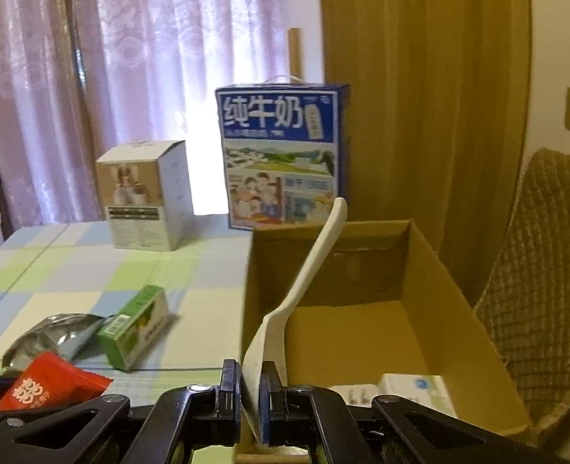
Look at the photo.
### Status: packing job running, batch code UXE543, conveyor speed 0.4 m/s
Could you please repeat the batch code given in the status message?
UXE543

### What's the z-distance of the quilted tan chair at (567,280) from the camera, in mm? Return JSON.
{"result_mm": 625}

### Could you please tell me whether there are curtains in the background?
Yes, there are curtains hanging in the background.

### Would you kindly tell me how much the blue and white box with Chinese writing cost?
I can't tell its price from the photo.

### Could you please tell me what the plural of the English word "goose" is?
The plural of "goose" is "geese".

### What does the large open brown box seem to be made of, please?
It seems to be made of cardboard.

